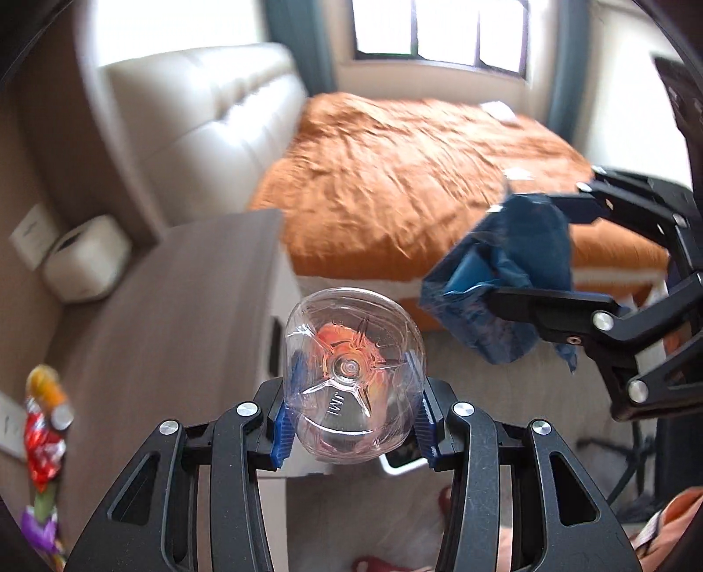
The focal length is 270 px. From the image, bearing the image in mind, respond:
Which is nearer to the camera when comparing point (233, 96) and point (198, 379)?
point (198, 379)

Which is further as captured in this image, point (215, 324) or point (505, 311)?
point (215, 324)

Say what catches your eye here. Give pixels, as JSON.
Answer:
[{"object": "crushed clear plastic bottle", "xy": [352, 378]}]

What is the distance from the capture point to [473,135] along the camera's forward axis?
3.797 feet

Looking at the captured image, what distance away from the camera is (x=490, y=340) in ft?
0.381

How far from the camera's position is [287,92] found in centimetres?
113.4

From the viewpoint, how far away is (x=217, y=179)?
541mm

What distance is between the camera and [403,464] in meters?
0.605

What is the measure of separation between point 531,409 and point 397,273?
778 millimetres

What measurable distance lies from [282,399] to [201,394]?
16.3 centimetres

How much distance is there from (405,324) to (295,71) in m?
2.096

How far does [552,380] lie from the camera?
0.866m

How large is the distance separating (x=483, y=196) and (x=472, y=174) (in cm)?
16.3

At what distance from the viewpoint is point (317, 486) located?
0.752 meters

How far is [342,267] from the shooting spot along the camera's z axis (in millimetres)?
684

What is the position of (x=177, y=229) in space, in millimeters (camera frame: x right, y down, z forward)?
(-271, -101, 351)

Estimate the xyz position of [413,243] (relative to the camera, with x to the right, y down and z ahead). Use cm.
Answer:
(16.1, -13.1, 68.3)

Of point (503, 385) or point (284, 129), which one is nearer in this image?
point (503, 385)
